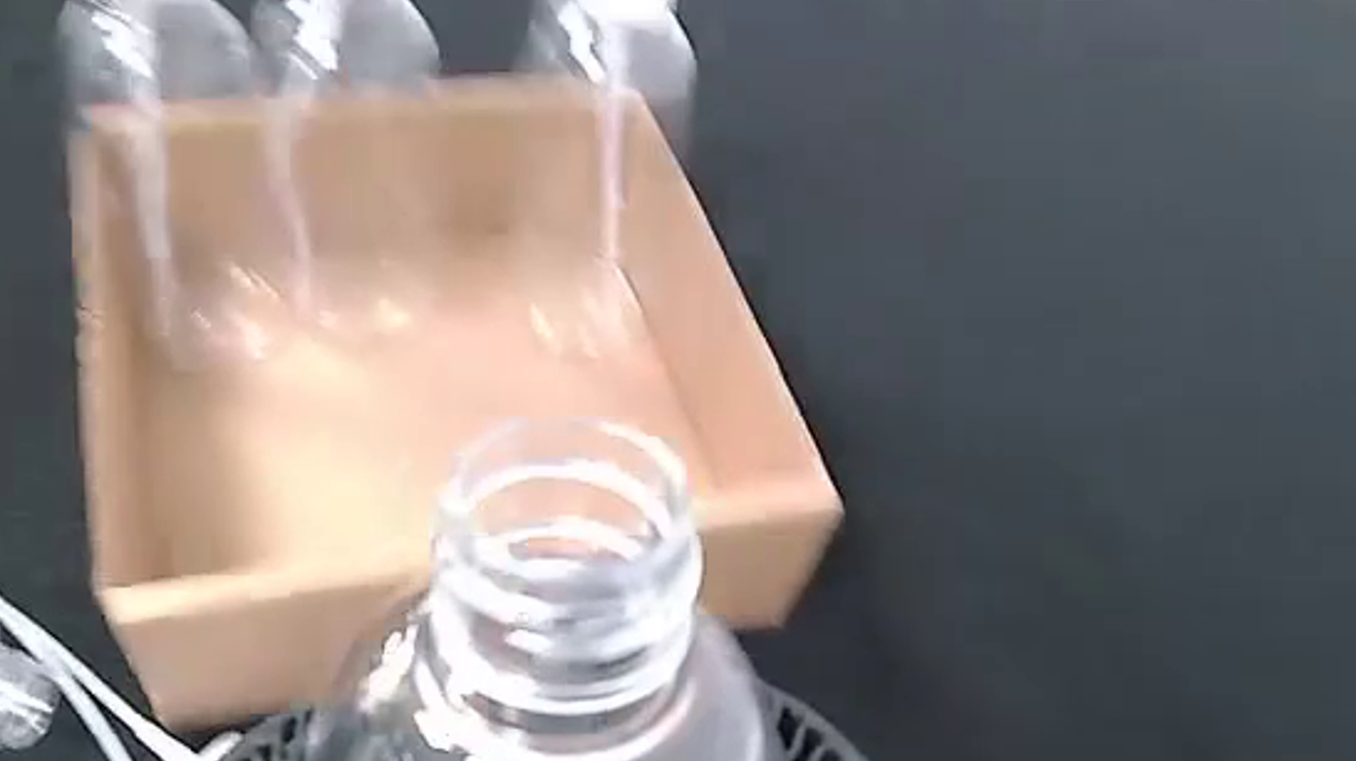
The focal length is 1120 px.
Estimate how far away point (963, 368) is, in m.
0.325
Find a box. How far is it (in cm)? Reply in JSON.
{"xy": [261, 492], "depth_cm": 28.0}
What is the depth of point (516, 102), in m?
0.290
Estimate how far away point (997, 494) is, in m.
0.302
